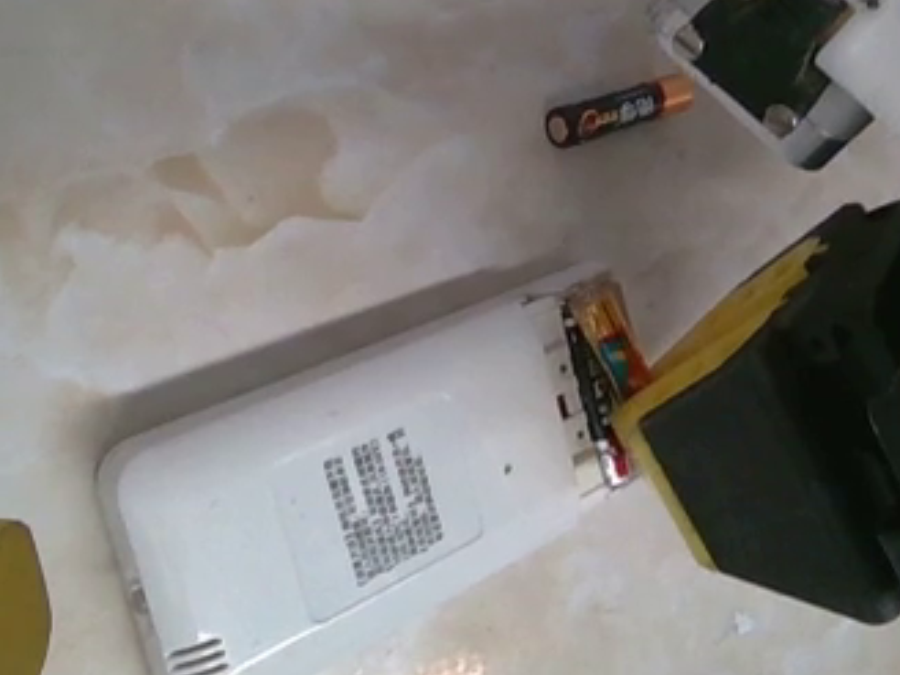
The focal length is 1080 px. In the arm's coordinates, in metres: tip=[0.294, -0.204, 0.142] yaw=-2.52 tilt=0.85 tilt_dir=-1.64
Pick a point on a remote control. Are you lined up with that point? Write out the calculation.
Remote control: at (347, 522)
Spot straight below the gripper: (74, 464)
Error right in the picture: about 0.046 m
Error up in the picture: about -0.011 m
Picture right, in the arm's axes = (cos(yaw), sin(yaw)) = (cos(-2.52), sin(-2.52)) = (-0.813, -0.582)
Picture up, in the arm's axes = (-sin(yaw), cos(yaw)) = (0.582, -0.813)
Move = error right * picture right + error up * picture up = 0.046 * (-0.813, -0.582) + (-0.011) * (0.582, -0.813) = (-0.044, -0.018) m
New position = tip + move = (0.294, -0.204) + (-0.044, -0.018) = (0.250, -0.222) m
Distance to move = sqrt((-0.044)^2 + (-0.018)^2) = 0.048 m
Lined up (within 0.02 m)? 0.048 >= 0.02, so no
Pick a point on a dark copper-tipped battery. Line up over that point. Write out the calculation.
Dark copper-tipped battery: at (621, 108)
Spot straight below the gripper: (74, 464)
Error right in the picture: about 0.121 m
Error up in the picture: about 0.082 m
Picture right, in the arm's axes = (cos(yaw), sin(yaw)) = (cos(-2.52), sin(-2.52)) = (-0.813, -0.582)
Picture up, in the arm's axes = (-sin(yaw), cos(yaw)) = (0.582, -0.813)
Move = error right * picture right + error up * picture up = 0.121 * (-0.813, -0.582) + 0.082 * (0.582, -0.813) = (-0.051, -0.137) m
New position = tip + move = (0.294, -0.204) + (-0.051, -0.137) = (0.243, -0.341) m
Distance to move = sqrt((-0.051)^2 + (-0.137)^2) = 0.146 m
Lined up before moving (within 0.02 m)? 0.146 >= 0.02, so no
